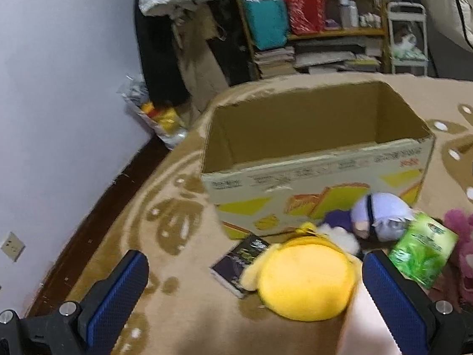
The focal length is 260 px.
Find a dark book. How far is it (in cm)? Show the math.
Position in the image: (238, 261)
Opposite edges: (223, 286), (270, 245)
Size in pixels = √((270 - 223)² + (286 - 245)²) = 62 px
True size ≈ 6.6 cm
Distance from the camera = focal length · true size / size in pixels = 260 · 6.6 / 62 = 27.7 cm
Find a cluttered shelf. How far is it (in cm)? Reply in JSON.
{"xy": [310, 9], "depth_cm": 101.0}
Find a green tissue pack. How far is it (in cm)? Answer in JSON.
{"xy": [421, 251], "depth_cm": 19.5}
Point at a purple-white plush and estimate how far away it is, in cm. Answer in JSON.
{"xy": [381, 213], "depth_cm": 22.5}
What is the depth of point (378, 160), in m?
0.23
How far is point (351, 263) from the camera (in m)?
0.21
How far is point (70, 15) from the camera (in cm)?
76.1
